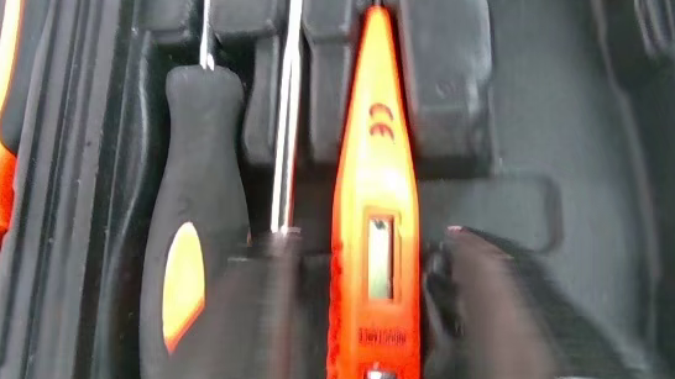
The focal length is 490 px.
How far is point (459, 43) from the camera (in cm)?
10.7
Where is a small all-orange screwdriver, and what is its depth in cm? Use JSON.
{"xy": [373, 268], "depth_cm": 9.3}
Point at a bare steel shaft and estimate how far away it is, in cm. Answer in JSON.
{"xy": [289, 94], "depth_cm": 11.3}
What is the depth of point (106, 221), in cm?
10.5
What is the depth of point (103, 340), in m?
0.102
